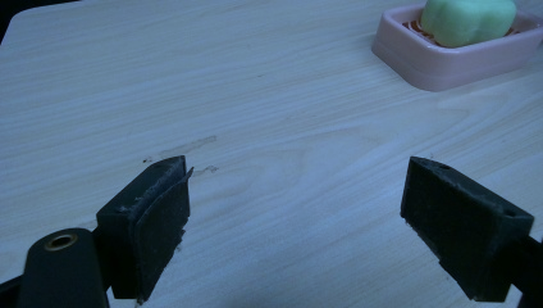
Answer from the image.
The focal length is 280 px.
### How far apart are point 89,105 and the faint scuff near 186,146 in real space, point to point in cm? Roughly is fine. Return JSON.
{"result_cm": 10}

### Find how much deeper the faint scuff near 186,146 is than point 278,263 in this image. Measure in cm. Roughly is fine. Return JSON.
{"result_cm": 5}

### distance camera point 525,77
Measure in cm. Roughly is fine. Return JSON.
{"result_cm": 23}

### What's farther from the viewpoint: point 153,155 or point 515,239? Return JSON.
{"result": "point 153,155"}

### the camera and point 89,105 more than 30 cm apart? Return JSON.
{"result": false}

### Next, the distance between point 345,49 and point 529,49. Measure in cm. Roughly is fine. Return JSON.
{"result_cm": 15}

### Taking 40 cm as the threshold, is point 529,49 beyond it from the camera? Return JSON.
{"result": false}

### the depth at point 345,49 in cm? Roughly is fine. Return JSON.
{"result_cm": 27}

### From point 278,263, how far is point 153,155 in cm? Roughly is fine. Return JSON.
{"result_cm": 11}

